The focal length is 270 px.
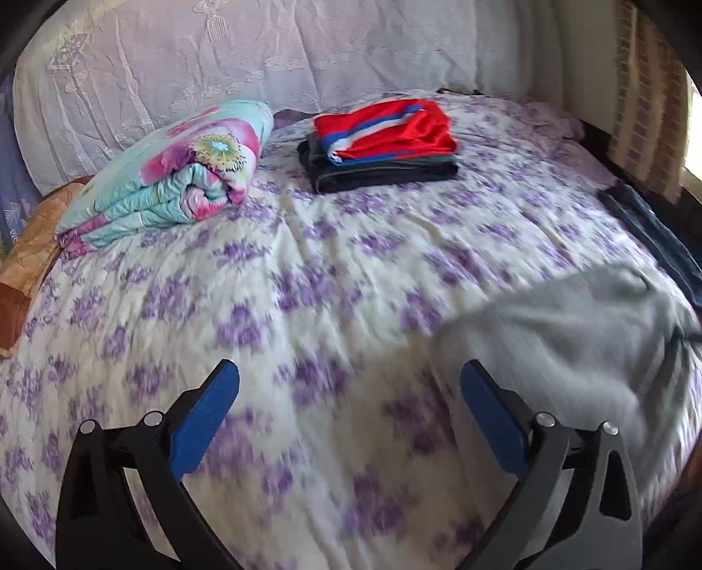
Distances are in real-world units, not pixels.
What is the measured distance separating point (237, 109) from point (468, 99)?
607 millimetres

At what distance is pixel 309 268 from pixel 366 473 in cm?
19.6

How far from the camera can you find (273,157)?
0.518m

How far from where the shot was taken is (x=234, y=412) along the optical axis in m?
0.152

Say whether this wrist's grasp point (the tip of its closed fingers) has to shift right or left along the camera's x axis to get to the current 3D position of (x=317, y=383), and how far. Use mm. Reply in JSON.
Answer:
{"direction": "left", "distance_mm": 22}

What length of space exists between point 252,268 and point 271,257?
28mm

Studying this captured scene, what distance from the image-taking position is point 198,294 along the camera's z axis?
231mm

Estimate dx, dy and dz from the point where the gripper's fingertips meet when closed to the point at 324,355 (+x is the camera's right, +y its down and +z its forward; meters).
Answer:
(-0.018, 0.018, 0.072)

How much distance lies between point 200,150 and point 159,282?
0.186m

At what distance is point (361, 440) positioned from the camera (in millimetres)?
156

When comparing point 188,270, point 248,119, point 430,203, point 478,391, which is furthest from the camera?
point 248,119

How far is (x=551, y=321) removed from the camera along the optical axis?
130 millimetres

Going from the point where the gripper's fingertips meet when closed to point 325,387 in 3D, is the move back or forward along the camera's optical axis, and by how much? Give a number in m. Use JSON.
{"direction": "forward", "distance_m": 0.053}

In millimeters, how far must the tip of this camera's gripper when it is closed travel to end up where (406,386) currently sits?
75

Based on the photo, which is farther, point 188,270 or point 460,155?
point 460,155

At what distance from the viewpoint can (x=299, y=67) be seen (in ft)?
1.721

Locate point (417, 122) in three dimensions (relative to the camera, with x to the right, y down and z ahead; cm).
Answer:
(11.9, -28.6, 39.3)

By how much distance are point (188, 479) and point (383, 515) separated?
0.125m

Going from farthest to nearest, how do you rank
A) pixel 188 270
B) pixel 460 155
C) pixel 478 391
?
pixel 460 155 → pixel 188 270 → pixel 478 391

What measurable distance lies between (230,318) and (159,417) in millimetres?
155

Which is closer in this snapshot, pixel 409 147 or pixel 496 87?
pixel 409 147

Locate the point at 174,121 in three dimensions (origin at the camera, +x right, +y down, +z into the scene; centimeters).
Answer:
(-48.6, -46.1, 52.6)

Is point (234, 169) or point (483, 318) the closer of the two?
point (483, 318)

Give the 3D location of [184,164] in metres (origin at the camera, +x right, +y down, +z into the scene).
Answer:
(-0.230, -0.172, 0.298)

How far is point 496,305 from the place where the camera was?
0.159 meters

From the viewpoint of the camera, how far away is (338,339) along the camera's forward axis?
21.2cm

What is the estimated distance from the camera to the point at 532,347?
12.5cm
